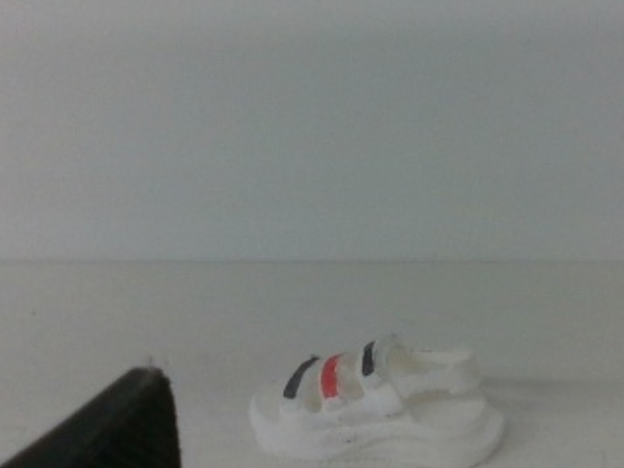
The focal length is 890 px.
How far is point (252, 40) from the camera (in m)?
0.630
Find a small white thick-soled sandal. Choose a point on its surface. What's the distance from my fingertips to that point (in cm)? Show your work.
Where the fingertips would meet: pixel (441, 442), depth ≈ 11.9 cm
Small white thick-soled sandal: pixel (374, 406), depth ≈ 43.1 cm
Ahead = object depth - fingertip depth = 43.1 - 11.9 = 31.2 cm
Right of the fingertips ≈ -1.3 cm
Down from the fingertips ≈ 6.6 cm
Straight-line distance = √(ahead² + right² + down²) = √(31.2² + (-1.3)² + 6.6²) = 31.9 cm
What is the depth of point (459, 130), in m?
0.643
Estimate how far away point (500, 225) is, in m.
0.665
